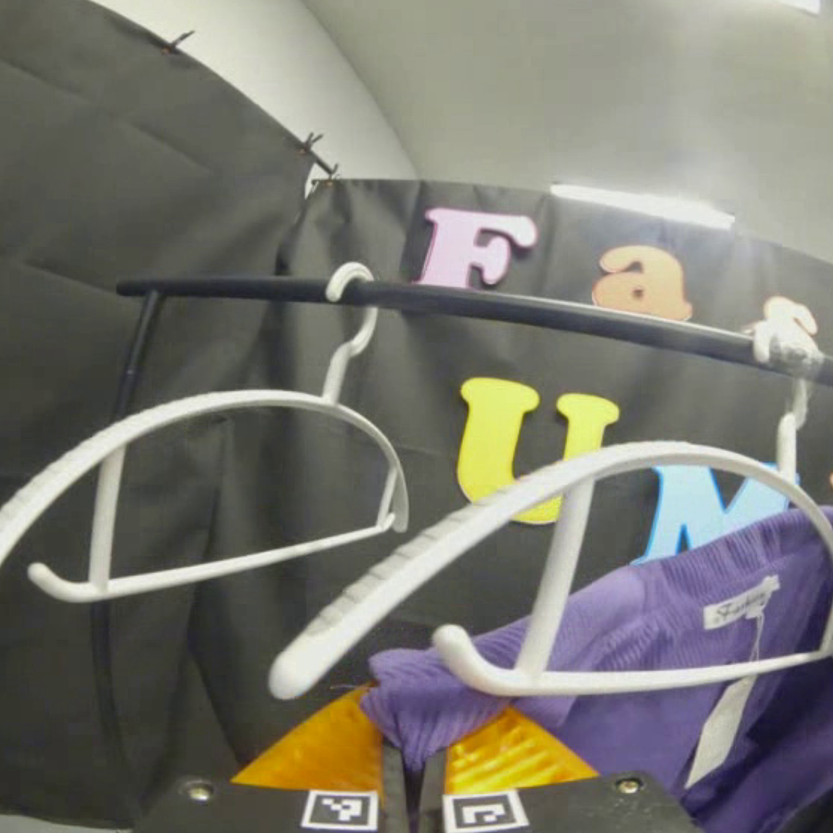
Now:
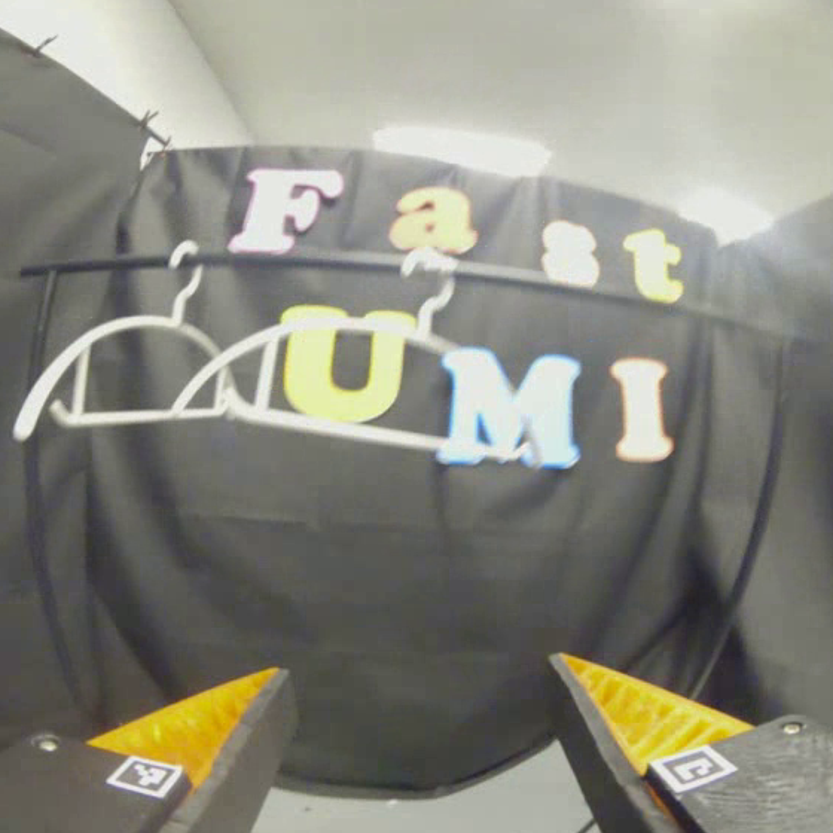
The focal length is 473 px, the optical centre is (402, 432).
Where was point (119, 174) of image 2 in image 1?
[281, 199]
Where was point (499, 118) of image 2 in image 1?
[680, 178]
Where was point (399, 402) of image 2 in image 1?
[594, 505]
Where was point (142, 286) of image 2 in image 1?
[300, 327]
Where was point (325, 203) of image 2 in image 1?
[516, 253]
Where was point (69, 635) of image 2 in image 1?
[138, 703]
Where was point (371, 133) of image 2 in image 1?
[550, 189]
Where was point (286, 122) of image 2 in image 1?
[461, 164]
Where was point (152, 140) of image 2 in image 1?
[316, 166]
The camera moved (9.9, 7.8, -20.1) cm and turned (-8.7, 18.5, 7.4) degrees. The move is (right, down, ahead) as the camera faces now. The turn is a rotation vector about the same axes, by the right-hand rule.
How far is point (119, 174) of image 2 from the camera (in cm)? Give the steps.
Match in image 1: (281, 199)
Lens distortion: too large to triangulate
Depth by eye ~ 104.4 cm
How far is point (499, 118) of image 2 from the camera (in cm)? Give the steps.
Match in image 1: (680, 178)
Lens distortion: too large to triangulate
Depth by eye ~ 248.6 cm
